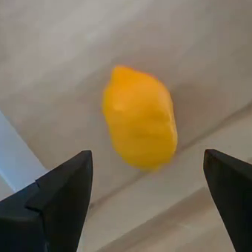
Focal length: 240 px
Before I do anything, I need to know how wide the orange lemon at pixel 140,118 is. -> 4.5 cm
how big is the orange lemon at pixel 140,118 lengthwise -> Approximately 7.2 cm.
